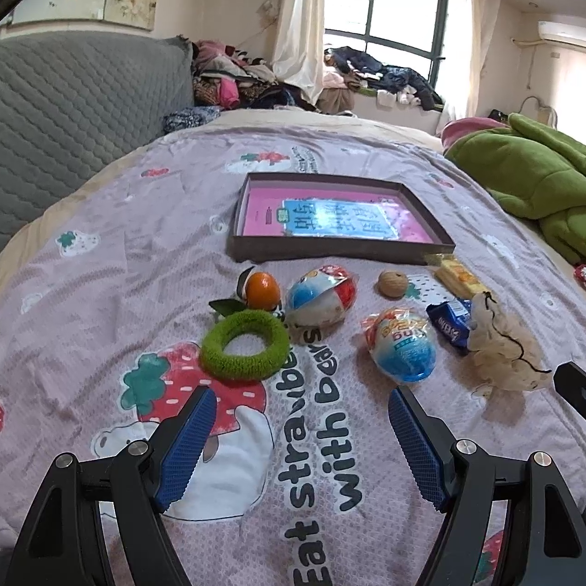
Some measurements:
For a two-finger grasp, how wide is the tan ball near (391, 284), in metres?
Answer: 0.035 m
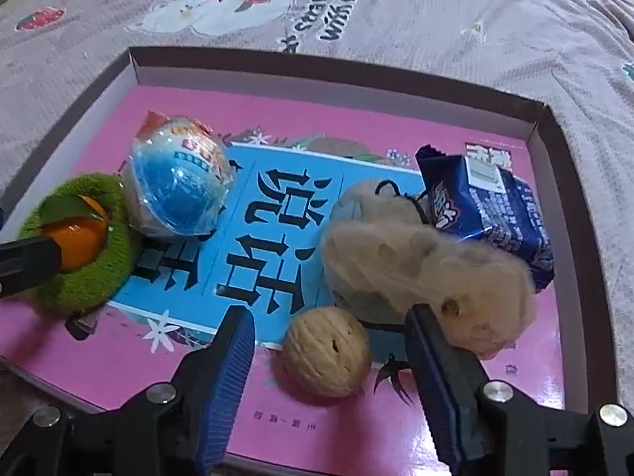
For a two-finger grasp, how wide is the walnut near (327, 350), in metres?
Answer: 0.033 m
